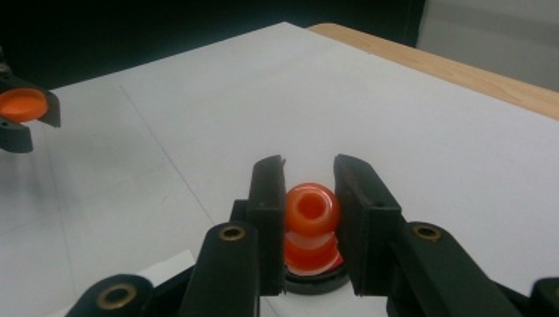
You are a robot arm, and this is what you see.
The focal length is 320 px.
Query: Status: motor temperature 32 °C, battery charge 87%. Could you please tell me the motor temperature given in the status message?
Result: The motor temperature is 32 °C.
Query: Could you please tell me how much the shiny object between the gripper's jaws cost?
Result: Sorry, the photo can't tell me that.
Query: Could you estimate how far point (452, 31) is from the camera? Answer in a sentence.
Result: Its depth is about 1459 mm.
Query: If I'm looking through this camera, how far away is the spot at pixel (316, 283)? Tell me briefly.
Result: Around 172 mm.
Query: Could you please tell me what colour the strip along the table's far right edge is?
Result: Light wood brown.
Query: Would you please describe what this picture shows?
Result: A dark gripper is positioned around a shiny orange-red object with a round top on a white surface, with part of another gripper-like device and something orange visible at the left.
